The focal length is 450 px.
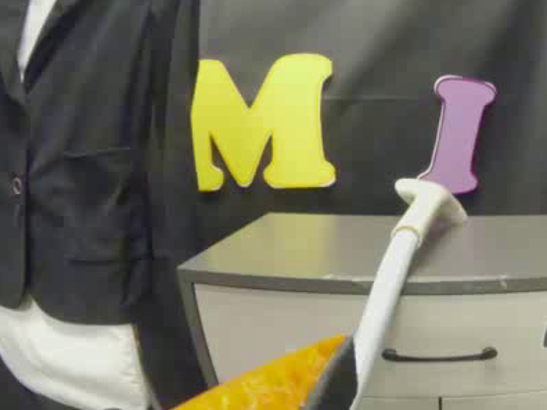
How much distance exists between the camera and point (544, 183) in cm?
90.9

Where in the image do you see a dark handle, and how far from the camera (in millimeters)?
(439, 356), 436 millimeters

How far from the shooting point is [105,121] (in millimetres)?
561

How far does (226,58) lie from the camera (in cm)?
96.1

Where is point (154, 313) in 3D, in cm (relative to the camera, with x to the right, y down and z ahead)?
(-18.3, 17.1, 62.6)

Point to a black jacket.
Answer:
[69, 132]

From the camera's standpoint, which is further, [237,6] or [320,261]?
[237,6]

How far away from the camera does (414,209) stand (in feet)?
1.673

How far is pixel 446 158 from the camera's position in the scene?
977 mm

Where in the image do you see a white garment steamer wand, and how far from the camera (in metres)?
[396,272], 0.421 metres

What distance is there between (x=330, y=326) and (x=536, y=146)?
0.772 metres

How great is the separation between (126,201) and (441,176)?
72.1 cm

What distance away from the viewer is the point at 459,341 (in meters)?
0.426

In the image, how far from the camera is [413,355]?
0.444 meters

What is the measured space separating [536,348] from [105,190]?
54.2 centimetres

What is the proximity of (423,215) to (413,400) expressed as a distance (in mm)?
248

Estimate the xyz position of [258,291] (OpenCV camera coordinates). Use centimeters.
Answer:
(-2.0, 10.1, 47.1)

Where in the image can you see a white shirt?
(74, 360)

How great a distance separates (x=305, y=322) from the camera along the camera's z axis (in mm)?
464

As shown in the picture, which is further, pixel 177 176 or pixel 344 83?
pixel 344 83

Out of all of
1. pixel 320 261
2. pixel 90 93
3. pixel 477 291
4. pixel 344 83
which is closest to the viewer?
pixel 477 291
